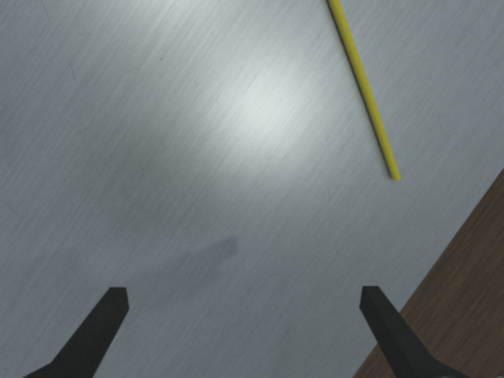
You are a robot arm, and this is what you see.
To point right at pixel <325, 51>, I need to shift 0.054 meters to the right and 0.106 meters up.
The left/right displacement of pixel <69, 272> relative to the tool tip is 0.109 meters to the left.
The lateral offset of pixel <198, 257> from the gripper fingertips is 0.033 meters to the left.
